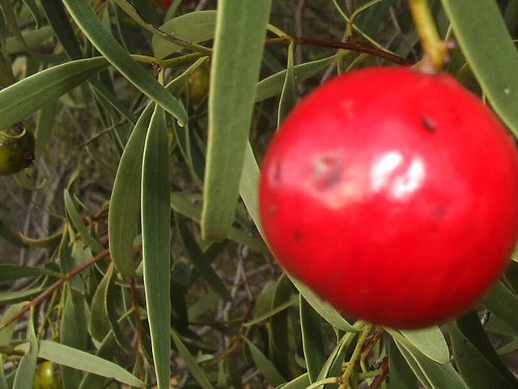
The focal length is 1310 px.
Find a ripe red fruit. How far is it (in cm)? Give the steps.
Position in the image: (392, 198)
Edge pixels: (281, 127), (503, 267)
Apparent span = sqrt((503 - 281)^2 + (267 - 127)^2) = 262 px
Actual span ≈ 2.4 cm
Depth = focal length * actual span / apparent span = 1310 * 2.4 / 262 = 12.0 cm
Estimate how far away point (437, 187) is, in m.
0.117
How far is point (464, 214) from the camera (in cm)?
11.8
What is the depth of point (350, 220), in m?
0.117
